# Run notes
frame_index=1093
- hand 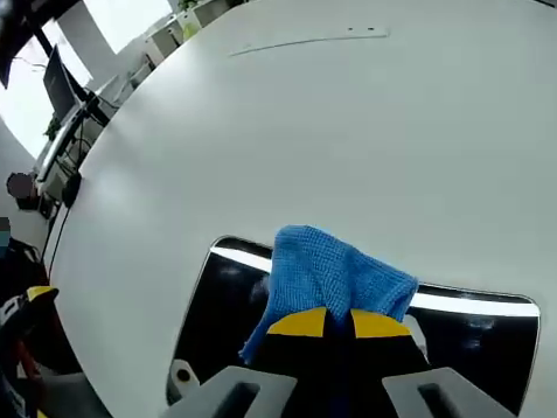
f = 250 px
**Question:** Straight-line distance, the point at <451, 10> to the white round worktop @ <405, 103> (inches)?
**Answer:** 14.7

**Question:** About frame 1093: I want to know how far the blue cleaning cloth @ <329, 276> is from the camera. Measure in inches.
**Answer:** 4.5

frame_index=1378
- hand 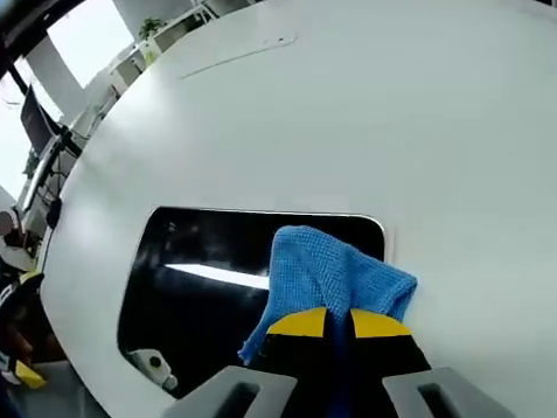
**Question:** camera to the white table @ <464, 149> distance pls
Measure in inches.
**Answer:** 5.7

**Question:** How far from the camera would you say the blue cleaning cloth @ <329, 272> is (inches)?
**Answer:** 4.5

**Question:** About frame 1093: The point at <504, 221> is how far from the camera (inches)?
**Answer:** 4.3

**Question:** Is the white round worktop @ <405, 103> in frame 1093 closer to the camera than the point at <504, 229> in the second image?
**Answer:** no

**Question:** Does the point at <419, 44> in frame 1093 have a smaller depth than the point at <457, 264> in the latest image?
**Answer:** no

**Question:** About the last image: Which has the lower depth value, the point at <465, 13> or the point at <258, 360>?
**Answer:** point at <258, 360>

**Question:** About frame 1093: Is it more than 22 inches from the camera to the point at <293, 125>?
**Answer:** no

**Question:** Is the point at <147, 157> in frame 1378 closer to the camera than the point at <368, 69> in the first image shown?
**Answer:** no

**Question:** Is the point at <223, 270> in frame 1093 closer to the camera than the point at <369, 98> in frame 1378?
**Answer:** yes

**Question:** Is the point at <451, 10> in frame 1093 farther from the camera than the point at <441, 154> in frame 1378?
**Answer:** yes

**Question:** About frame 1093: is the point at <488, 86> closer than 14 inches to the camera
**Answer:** yes

